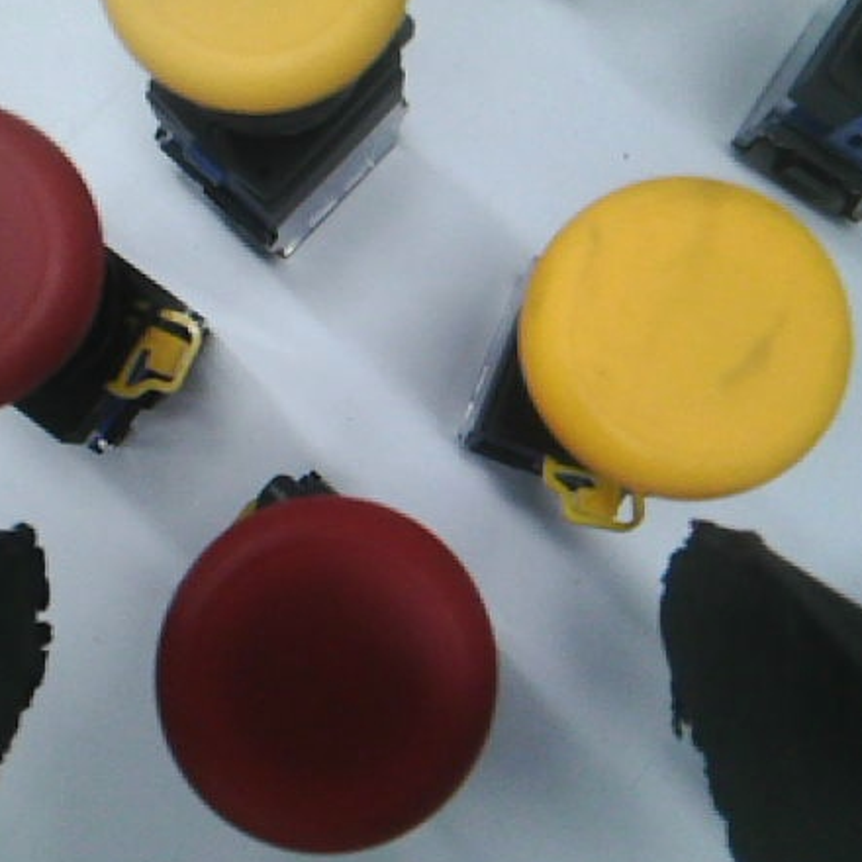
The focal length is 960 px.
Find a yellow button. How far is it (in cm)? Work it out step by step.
Position in the image: (686, 312)
Edges: (520, 337), (851, 337)
Size in pixels = 851 − 520 = 331 px
True size ≈ 3.8 cm
Depth = focal length × true size / size in pixels = 960 × 3.8 / 331 = 11.0 cm
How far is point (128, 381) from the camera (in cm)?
15.0
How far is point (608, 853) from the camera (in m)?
0.18
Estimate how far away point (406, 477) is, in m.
0.18
